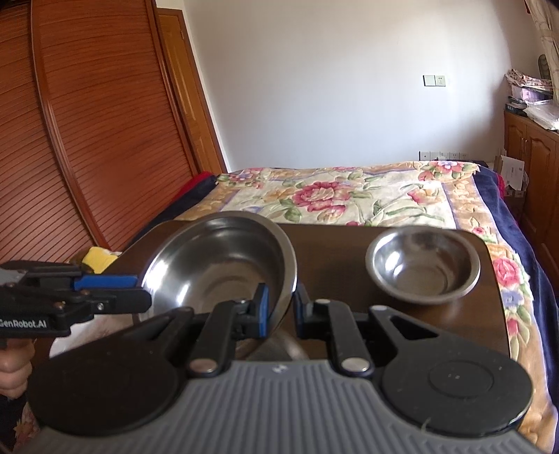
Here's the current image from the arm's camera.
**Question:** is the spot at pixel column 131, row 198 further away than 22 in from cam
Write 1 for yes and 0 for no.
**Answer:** 1

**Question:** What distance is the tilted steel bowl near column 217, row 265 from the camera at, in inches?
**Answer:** 7.8

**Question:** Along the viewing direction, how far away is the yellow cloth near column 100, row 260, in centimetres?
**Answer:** 69.5

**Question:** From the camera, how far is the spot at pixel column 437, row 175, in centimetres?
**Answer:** 103.4

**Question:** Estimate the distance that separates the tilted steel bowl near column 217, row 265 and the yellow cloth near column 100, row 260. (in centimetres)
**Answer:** 74.4

